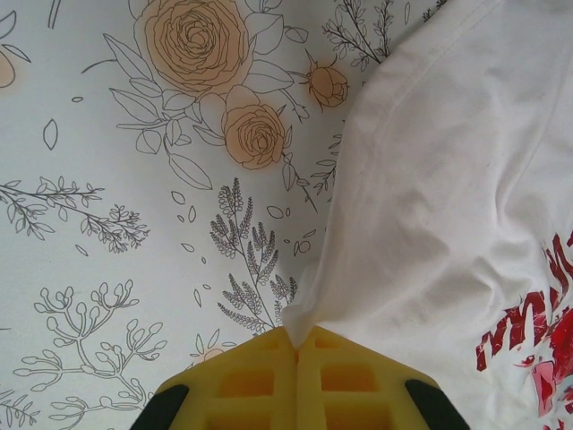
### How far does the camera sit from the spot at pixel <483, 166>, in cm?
About 19.6 cm.

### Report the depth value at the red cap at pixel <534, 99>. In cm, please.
Not in view.

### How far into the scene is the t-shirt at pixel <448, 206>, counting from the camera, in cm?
About 19.3 cm.

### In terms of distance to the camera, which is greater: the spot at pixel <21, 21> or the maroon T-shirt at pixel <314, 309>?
Can't see any maroon T-shirt.

